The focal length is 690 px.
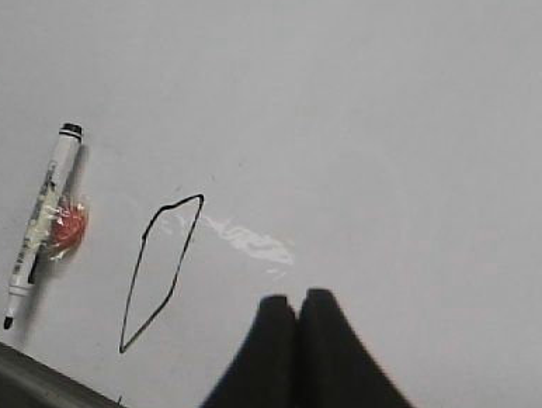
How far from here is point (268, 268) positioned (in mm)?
389

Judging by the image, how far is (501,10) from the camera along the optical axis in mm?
357

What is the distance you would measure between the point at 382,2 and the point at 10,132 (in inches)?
11.95

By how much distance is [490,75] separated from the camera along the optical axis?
35.1 cm

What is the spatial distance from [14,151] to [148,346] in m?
0.202

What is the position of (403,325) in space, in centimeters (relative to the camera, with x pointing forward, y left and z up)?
(34.3, -6.6, -6.0)

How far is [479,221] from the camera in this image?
0.336 metres

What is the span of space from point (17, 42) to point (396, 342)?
39.6 centimetres

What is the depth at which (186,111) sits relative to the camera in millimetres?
450

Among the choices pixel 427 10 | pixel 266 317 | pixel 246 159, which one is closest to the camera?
pixel 266 317

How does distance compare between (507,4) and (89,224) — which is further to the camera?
(89,224)

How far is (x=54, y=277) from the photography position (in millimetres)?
469

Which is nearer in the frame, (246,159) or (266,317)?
(266,317)

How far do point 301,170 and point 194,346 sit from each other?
11.7cm

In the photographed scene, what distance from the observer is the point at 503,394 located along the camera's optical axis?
0.313 metres

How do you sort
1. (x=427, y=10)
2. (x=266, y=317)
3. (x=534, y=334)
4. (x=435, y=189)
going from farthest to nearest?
(x=427, y=10)
(x=435, y=189)
(x=534, y=334)
(x=266, y=317)

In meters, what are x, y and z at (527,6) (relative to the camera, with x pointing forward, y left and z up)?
(0.350, -0.134, 0.103)

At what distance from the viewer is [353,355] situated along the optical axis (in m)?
0.092

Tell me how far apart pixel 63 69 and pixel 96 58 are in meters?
0.032

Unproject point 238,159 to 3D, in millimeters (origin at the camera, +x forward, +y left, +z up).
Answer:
(419, 20, 27)

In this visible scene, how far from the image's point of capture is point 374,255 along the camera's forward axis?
0.360 meters

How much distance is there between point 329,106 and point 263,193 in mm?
64

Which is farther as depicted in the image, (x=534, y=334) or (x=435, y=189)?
(x=435, y=189)
